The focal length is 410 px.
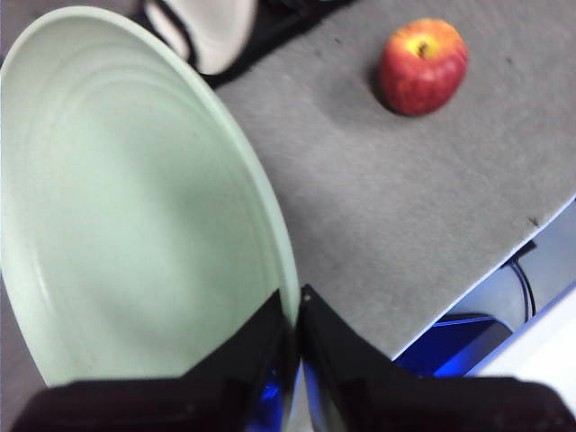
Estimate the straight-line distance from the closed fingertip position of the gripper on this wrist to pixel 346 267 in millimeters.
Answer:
199

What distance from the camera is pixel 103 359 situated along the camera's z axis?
0.633 ft

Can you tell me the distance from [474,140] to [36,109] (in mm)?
327

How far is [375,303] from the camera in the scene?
1.042 ft

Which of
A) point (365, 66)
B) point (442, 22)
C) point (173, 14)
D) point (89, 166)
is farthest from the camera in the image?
point (365, 66)

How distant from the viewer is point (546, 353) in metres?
0.30

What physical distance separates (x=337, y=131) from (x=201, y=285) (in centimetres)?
24.1

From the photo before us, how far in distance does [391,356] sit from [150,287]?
0.20 metres

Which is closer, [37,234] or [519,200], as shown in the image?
[37,234]

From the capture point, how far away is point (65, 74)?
16.3 centimetres

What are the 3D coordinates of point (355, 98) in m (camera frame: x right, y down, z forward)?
(0.057, -0.111, 0.383)

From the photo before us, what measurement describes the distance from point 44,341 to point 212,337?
99mm

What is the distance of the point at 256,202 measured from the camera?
113 mm

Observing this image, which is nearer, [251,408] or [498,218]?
[251,408]

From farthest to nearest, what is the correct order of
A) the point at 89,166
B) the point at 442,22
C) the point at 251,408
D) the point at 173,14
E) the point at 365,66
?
the point at 365,66 > the point at 173,14 > the point at 442,22 > the point at 89,166 > the point at 251,408

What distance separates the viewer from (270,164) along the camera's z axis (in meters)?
0.36

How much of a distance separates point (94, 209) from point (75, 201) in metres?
0.01

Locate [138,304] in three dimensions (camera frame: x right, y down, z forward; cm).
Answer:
(-7.0, 4.0, 18.4)

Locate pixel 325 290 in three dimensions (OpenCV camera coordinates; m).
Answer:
(0.024, 0.058, 0.322)

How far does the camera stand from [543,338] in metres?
0.31

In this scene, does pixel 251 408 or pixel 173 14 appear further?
pixel 173 14

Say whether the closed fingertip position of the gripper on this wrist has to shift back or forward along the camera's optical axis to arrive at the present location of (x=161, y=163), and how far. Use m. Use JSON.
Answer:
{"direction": "forward", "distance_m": 0.027}

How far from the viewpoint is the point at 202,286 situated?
0.17m

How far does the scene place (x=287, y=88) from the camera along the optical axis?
1.287 ft

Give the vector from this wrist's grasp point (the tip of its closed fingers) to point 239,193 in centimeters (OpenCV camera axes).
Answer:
(-1.9, -3.5, 0.8)

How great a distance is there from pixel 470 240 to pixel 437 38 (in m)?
0.16

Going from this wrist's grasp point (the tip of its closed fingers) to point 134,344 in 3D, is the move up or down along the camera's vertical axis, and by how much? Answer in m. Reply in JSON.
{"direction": "down", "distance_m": 0.031}
